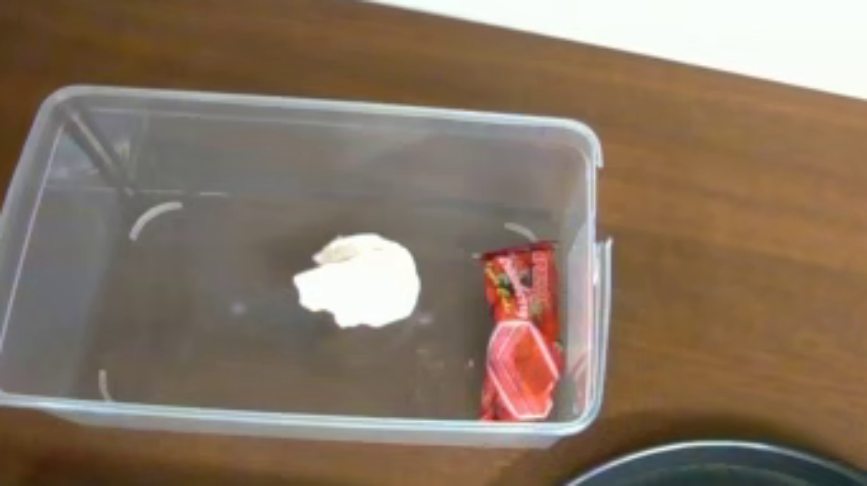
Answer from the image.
Input: Left or right: which way does the red sachet travel to reach the white tissue in this shot?
Output: Left
Input: if the fingers only open to 10cm, is the white tissue narrow enough for them?
Output: Yes
